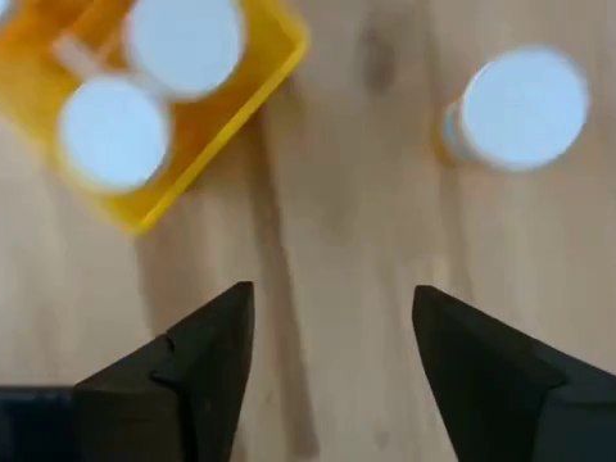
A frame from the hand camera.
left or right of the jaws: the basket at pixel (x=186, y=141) left
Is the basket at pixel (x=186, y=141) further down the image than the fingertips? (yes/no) no
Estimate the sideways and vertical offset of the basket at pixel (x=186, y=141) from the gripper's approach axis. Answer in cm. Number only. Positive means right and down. [-6.0, -3.2]
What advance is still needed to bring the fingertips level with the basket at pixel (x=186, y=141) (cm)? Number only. 8.5
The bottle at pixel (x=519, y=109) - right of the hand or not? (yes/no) yes
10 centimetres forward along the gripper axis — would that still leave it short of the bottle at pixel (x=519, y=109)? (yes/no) no
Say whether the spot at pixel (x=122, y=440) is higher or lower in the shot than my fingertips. lower
